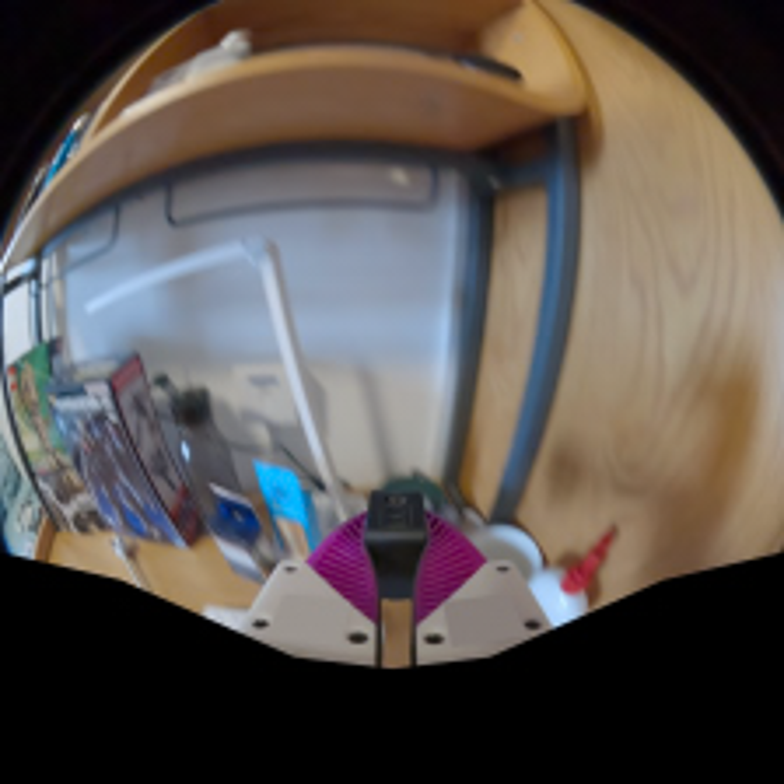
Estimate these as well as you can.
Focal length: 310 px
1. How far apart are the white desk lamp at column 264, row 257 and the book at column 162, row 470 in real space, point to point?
Roughly 31.8 centimetres.
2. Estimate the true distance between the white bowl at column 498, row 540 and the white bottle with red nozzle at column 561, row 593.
Roughly 14.4 centimetres.
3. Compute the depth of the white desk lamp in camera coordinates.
Roughly 25.3 centimetres.
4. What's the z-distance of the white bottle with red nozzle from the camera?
Roughly 19.7 centimetres.
